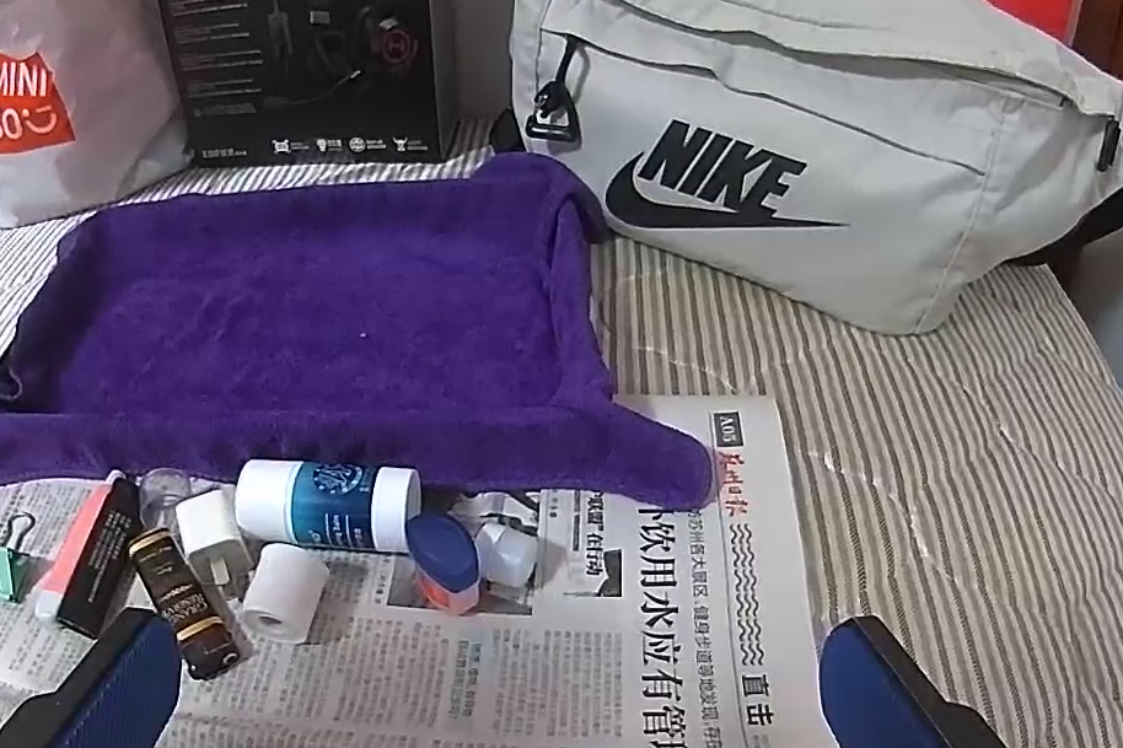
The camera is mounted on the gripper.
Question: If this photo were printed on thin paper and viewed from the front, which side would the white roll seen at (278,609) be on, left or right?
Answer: Left.

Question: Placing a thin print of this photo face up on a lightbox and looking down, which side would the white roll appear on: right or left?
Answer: Left.

